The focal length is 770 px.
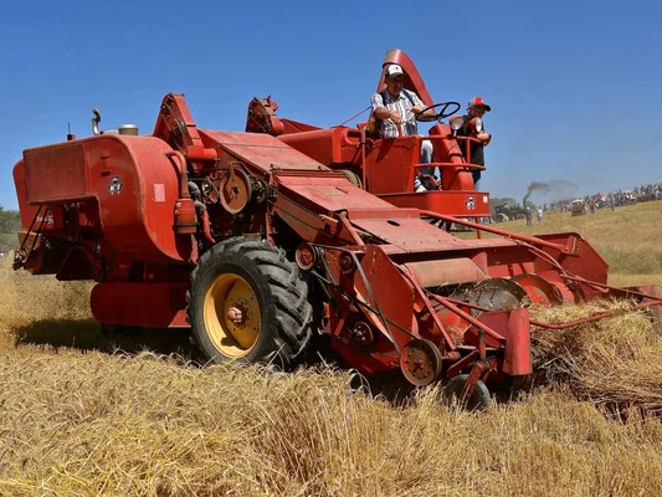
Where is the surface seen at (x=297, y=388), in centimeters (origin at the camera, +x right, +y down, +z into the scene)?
(-17, 69, 378)

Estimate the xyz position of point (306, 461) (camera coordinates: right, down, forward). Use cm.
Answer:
(-11, 92, 331)

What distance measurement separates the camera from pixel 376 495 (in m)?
3.05

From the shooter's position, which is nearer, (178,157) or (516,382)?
(516,382)

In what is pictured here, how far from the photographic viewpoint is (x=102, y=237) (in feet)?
26.5

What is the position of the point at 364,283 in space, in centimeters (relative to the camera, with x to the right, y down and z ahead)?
(24, 25, 543)

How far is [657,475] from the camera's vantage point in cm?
344

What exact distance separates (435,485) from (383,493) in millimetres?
336

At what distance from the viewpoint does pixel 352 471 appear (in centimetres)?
317

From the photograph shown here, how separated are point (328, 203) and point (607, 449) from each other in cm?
316

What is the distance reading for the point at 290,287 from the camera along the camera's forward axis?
18.9 ft

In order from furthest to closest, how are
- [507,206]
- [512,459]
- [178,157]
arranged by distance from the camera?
[507,206] → [178,157] → [512,459]

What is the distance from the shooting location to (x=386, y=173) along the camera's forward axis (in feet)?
24.3

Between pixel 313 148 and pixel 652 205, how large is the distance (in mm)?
41455

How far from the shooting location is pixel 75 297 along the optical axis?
11.3 m

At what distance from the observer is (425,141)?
24.7 ft

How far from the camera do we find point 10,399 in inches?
167

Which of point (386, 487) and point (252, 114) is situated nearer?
point (386, 487)

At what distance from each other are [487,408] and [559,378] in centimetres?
80

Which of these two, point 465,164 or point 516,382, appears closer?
point 516,382

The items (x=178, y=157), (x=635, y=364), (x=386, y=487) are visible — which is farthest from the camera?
(x=178, y=157)

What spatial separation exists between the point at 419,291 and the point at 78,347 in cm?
494

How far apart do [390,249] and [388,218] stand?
36.9 inches
